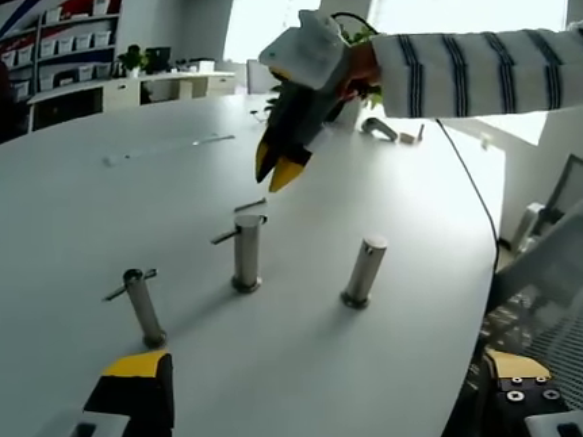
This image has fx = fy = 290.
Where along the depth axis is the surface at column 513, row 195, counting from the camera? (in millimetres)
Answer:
1828 mm from the camera.
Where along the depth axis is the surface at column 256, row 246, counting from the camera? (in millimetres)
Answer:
223 mm from the camera.
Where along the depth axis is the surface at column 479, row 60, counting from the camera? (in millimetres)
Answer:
206 mm from the camera.
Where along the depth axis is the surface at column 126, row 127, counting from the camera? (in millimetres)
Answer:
650 mm from the camera.
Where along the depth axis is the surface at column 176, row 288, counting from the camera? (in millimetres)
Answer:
231 mm from the camera.
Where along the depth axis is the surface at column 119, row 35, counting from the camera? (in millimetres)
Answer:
3524 mm from the camera.
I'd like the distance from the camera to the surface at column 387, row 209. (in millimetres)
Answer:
417 mm.
